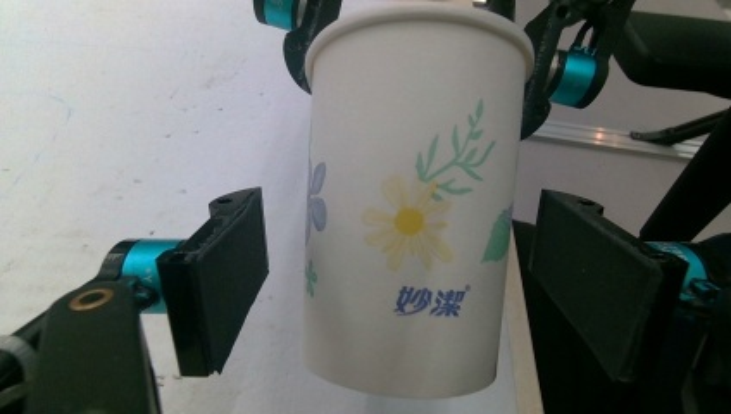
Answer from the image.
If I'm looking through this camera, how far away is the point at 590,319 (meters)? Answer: 0.086 meters
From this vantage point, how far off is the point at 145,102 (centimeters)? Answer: 28.4 centimeters
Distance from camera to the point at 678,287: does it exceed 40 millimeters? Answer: yes
